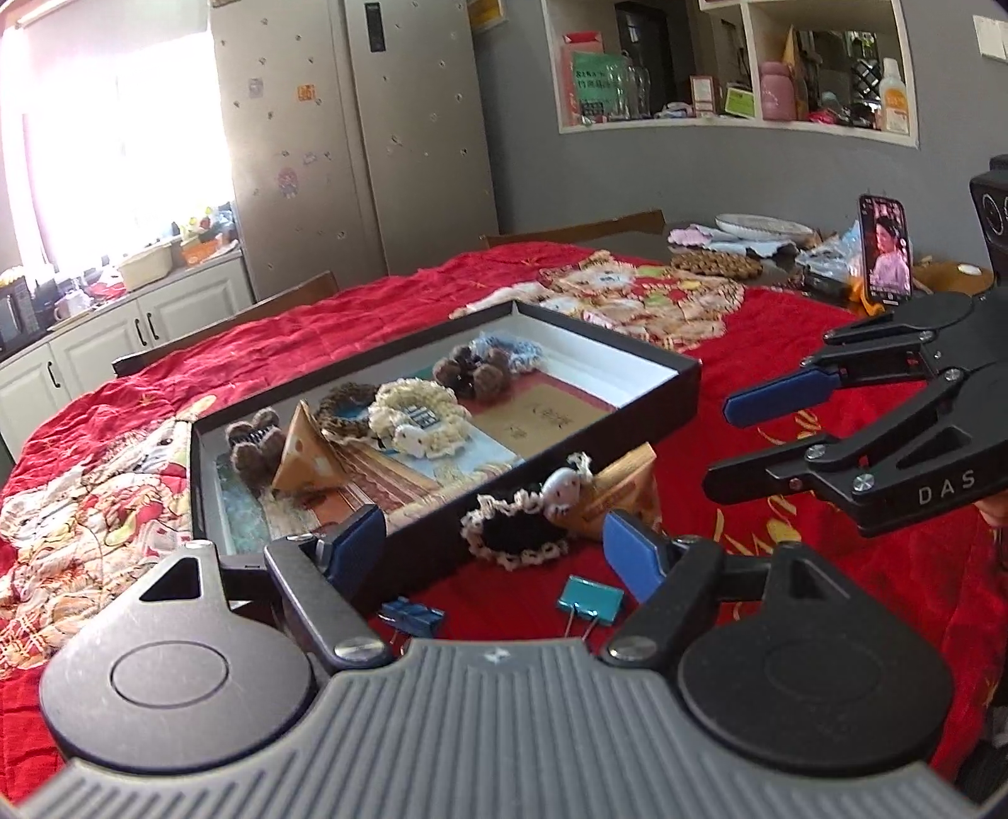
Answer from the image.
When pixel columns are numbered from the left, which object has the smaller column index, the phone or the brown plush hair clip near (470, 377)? the brown plush hair clip
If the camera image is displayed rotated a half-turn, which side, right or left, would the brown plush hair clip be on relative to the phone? right
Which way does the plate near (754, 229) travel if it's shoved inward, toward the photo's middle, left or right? left
